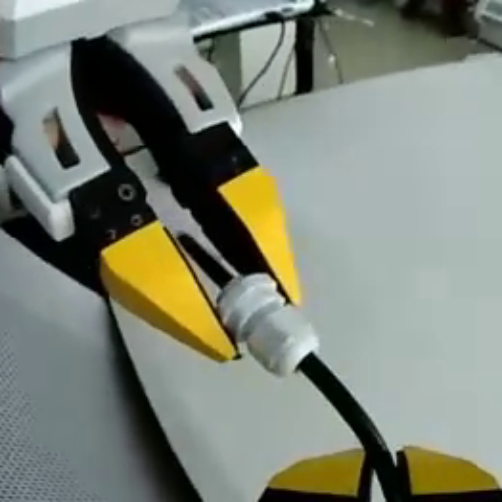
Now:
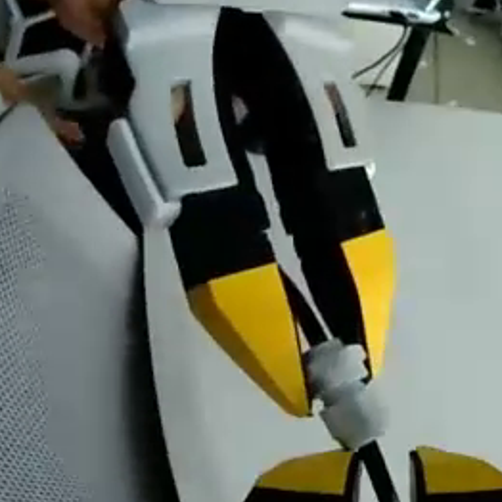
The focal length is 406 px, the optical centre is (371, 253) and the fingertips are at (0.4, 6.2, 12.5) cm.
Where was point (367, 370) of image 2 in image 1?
[282, 296]
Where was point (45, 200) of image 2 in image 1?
[8, 286]
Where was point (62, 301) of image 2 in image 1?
[51, 368]
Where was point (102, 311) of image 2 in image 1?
[91, 366]
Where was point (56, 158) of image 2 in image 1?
[5, 245]
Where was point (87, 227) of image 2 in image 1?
[53, 300]
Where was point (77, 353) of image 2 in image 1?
[78, 409]
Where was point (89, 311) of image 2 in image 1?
[79, 369]
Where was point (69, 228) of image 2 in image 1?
[38, 306]
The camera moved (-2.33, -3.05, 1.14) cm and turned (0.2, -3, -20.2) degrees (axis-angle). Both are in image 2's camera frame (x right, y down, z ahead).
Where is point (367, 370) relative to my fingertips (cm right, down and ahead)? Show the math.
In image 1: (282, 296)
Lens distortion: small
Without the rotation = (282, 296) rotated by (-0.2, 3, 20.2) degrees = (294, 268)
Shift in y = 268 - 370 = -102 px
Pixels from centre = 268 - 253 = 15 px
Depth = (focal length * move down - pixels from centre * move ahead) / shift = (406 * (-3.05) - 15 * 1.14) / (-102) = (-1238.3 - 17.1) / (-102) = -1255.4 / (-102) = 12.3 cm
Right of the camera = (x - centre x) * depth / focal length = (367 - 371) * 12.3 / 406 = -0.1 cm
Down from the camera = (y - centre y) * depth / focal length = (370 - 253) * 12.3 / 406 = 3.5 cm
From the fingertips = (right, down, depth) - fingertips = (-0.1, 3.5, 12.3) - (0.4, 6.2, 12.5) = (-0.5, -2.7, -0.2) cm
If I closed now, would that point be between the fingertips? no
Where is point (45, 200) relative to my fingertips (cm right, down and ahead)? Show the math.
In image 1: (8, 286)
Lens distortion: too large to triangulate
Depth by eye ≈ 19.9 cm
Right of the camera ≈ -21.2 cm
Down from the camera ≈ -3.5 cm
From the fingertips = (right, down, depth) - fingertips = (-21.2, -3.5, 19.9) - (0.4, 6.2, 12.5) = (-21.6, -9.7, 7.4) cm
If I closed now, would that point be between the fingertips? no
